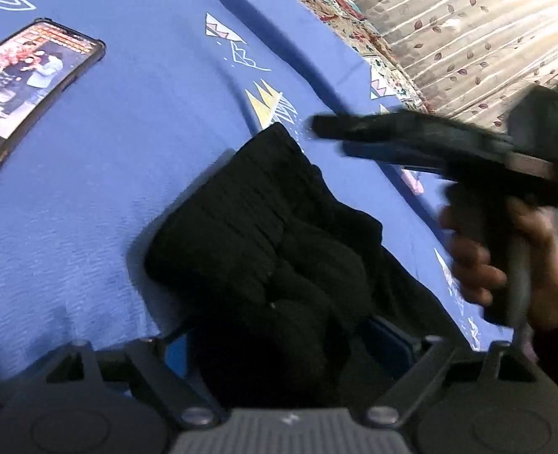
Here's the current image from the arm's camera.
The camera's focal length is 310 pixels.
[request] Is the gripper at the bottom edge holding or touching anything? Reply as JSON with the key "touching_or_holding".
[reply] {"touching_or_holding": "black cloth"}
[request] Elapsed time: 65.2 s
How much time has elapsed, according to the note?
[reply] The elapsed time is 65.2 s.
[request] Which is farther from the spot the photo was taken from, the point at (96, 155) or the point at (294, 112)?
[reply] The point at (294, 112)
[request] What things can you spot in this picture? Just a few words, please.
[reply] Crumpled black cloth, blue patterned sheet, phone-like screen, patterned fabric, a hand with a blurry dark device
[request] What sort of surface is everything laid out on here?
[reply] It is a blue fabric sheet with a printed pattern, apparently on a bed.
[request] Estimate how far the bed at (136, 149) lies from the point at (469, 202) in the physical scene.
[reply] 22.3 cm
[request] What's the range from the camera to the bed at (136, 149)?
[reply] 16.7 cm
